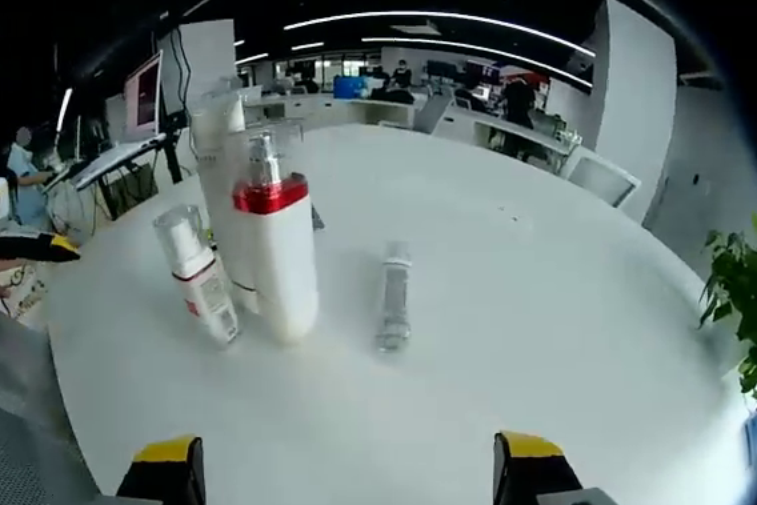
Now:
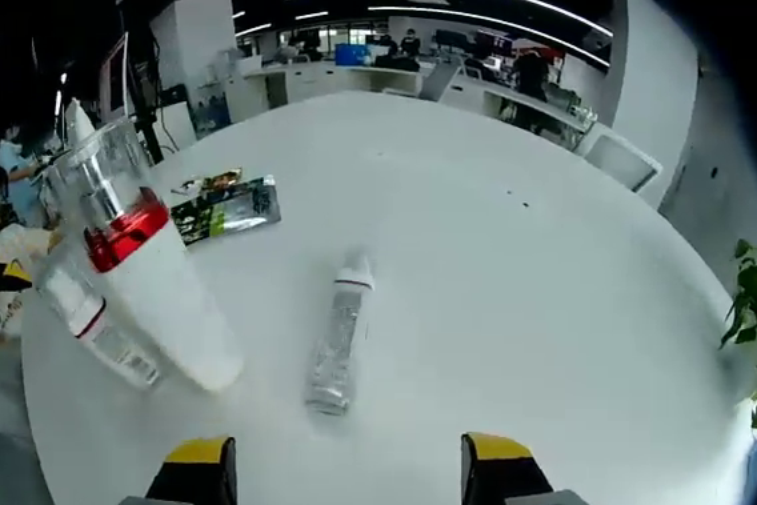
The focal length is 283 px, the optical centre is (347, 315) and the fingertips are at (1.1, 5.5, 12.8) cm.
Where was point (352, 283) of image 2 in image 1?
[398, 264]
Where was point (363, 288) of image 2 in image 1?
[406, 268]
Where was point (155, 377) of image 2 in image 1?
[235, 334]
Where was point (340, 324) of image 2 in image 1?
[395, 288]
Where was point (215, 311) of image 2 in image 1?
[315, 272]
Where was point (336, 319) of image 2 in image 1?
[392, 285]
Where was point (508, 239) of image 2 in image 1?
[505, 244]
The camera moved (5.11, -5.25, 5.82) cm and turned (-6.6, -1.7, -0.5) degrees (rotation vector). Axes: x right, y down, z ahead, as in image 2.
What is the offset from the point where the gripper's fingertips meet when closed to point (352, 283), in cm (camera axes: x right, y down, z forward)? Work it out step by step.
Match in image 1: (398, 264)
Lens distortion: small
Without the rotation = (398, 264) rotated by (6.6, 1.7, 0.5) degrees = (409, 230)
Parallax in x = 409 - 352 = 57 px
Pixels from centre = 409 - 347 = 62 px
Depth = (focal length * move right - pixels from centre * move ahead) / parallax = (283 * 5.11 - 62 * 5.82) / 57 = (1446.13 - 360.84) / 57 = 1085.29 / 57 = 19.0 cm
Right of the camera = (x - centre x) * depth / focal length = (352 - 347) * 19.0 / 283 = 0.3 cm
Down from the camera = (y - centre y) * depth / focal length = (283 - 315) * 19.0 / 283 = -2.1 cm
Offset = (right, down, depth) - fingertips = (0.3, -2.1, 19.0) - (1.1, 5.5, 12.8) = (-0.8, -7.6, 6.2) cm
Between the fingers? no
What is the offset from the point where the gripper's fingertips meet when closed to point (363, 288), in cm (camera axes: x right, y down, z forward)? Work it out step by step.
Match in image 1: (406, 268)
Lens distortion: small
Without the rotation = (406, 268) rotated by (6.6, 1.7, 0.5) degrees = (417, 234)
Parallax in x = 417 - 363 = 54 px
Pixels from centre = 417 - 347 = 70 px
Depth = (focal length * move right - pixels from centre * move ahead) / parallax = (283 * 5.11 - 70 * 5.82) / 54 = (1446.13 - 407.4) / 54 = 1038.73 / 54 = 19.2 cm
Right of the camera = (x - centre x) * depth / focal length = (363 - 347) * 19.2 / 283 = 1.1 cm
Down from the camera = (y - centre y) * depth / focal length = (288 - 315) * 19.2 / 283 = -1.8 cm
Offset = (right, down, depth) - fingertips = (1.1, -1.8, 19.2) - (1.1, 5.5, 12.8) = (0.0, -7.3, 6.4) cm
Between the fingers? no
